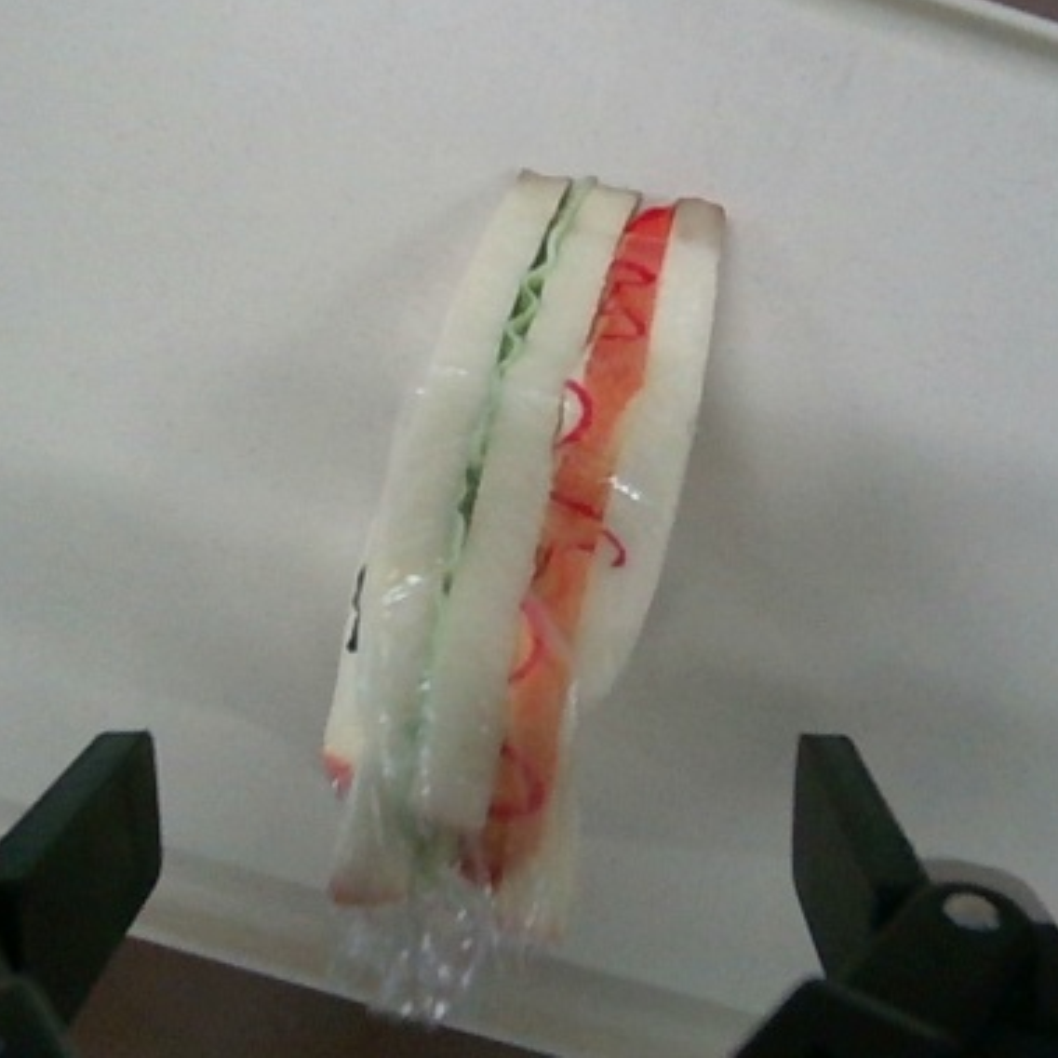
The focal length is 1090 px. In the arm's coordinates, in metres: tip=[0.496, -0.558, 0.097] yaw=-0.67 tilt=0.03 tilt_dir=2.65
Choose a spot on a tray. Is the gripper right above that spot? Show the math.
Tray: at (140, 73)
Spot straight below the gripper: (489, 733)
Offset right in the picture: about -0.081 m
Offset up in the picture: about 0.110 m
Picture right, in the arm's axes = (cos(yaw), sin(yaw)) = (cos(-0.67), sin(-0.67)) = (0.784, -0.621)
Picture up, in the arm's axes = (-sin(yaw), cos(yaw)) = (0.621, 0.784)
Move = offset right * picture right + offset up * picture up = -0.081 * (0.784, -0.621) + 0.110 * (0.621, 0.784) = (0.005, 0.137) m
Goal = tip + move = (0.496, -0.558) + (0.005, 0.137) = (0.501, -0.421) m
Distance to move = sqrt(0.005^2 + 0.137^2) = 0.137 m
Lined up (within 0.02 m)? 0.137 >= 0.02, so no
